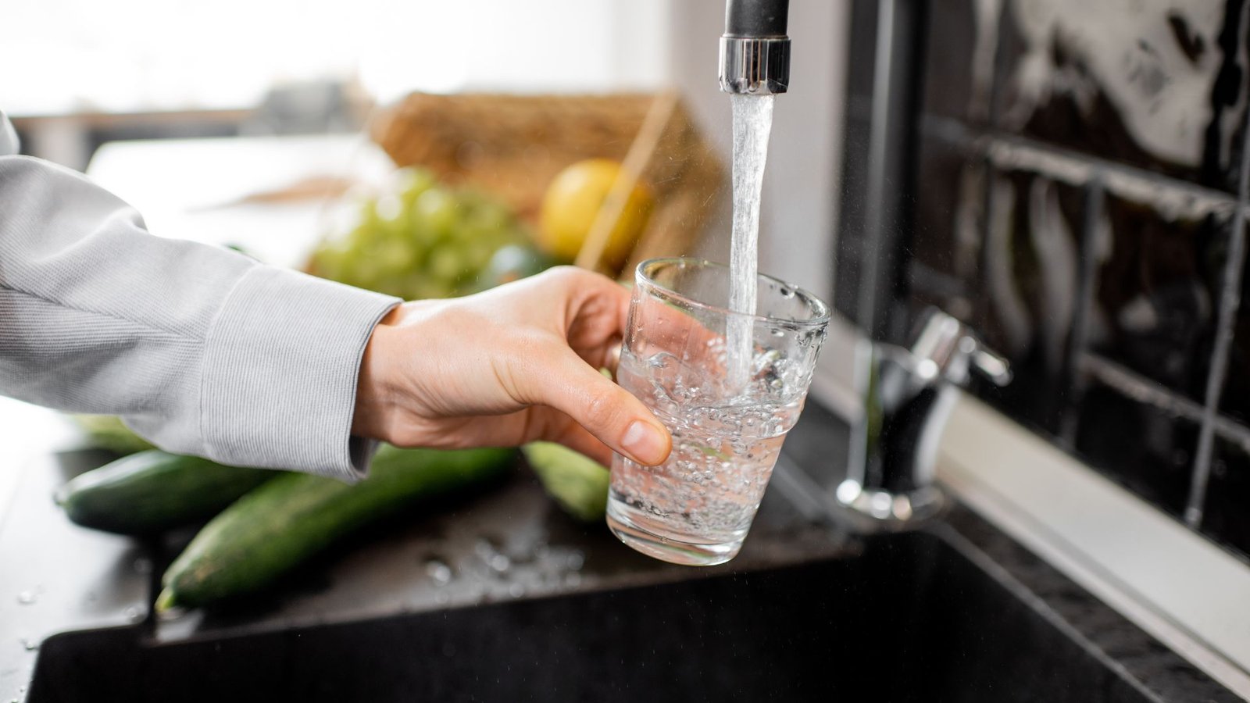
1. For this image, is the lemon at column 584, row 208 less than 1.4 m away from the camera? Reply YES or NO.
YES
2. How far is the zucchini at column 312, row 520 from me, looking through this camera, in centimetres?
68.2
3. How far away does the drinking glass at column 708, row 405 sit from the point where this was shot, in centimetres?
50.1
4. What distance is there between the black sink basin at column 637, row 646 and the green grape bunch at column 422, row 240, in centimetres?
35.6
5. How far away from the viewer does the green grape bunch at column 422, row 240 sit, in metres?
0.931
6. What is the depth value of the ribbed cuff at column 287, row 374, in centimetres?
55.5
